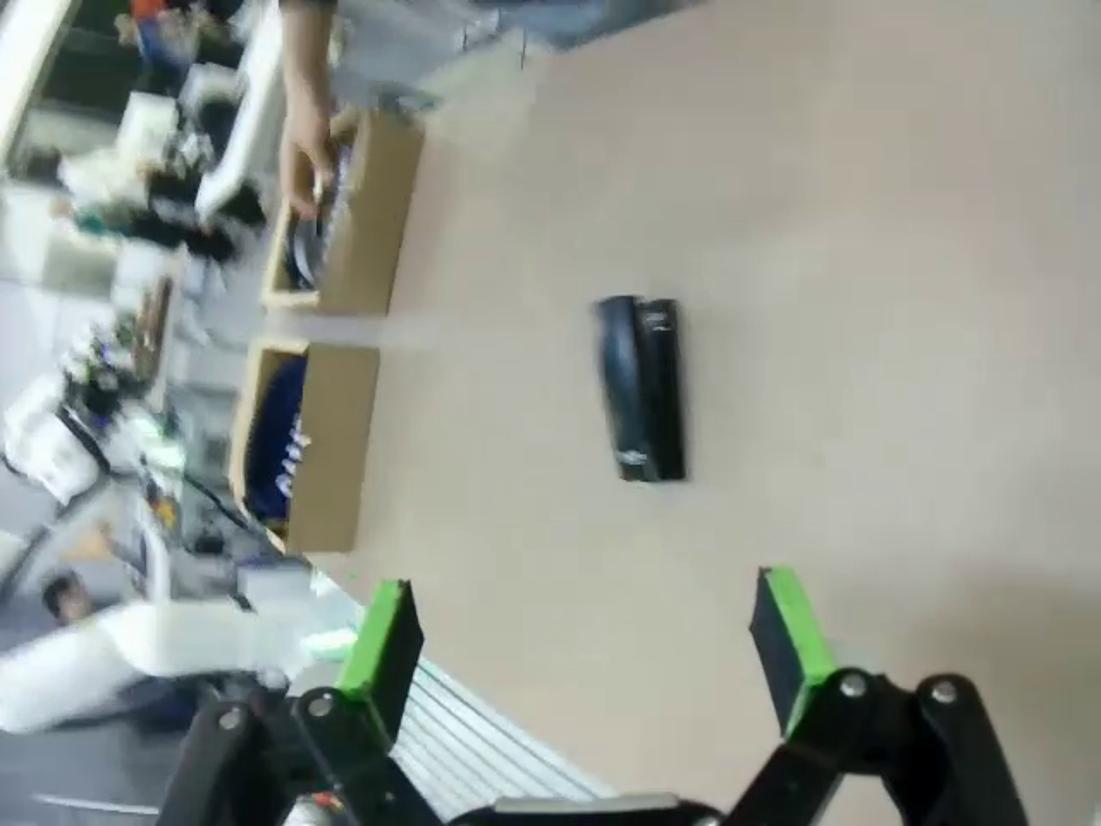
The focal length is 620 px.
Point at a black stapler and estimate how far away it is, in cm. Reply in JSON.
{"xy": [640, 348], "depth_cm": 36.8}
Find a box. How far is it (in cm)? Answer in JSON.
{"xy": [369, 222], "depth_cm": 64.5}
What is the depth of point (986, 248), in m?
0.256
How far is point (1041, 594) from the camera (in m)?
0.225
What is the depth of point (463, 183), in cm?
60.0
